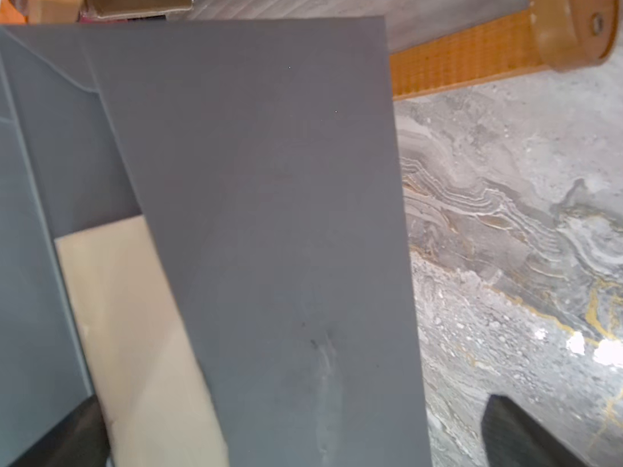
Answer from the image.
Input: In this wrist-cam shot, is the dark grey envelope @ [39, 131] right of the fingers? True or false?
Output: False
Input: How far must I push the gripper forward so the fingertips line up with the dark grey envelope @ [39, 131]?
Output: Approx. 2.0 cm
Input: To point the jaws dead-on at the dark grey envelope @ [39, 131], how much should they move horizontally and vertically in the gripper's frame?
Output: Left 5.7 cm / up 6.2 cm
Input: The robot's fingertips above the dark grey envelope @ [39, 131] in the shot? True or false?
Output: False
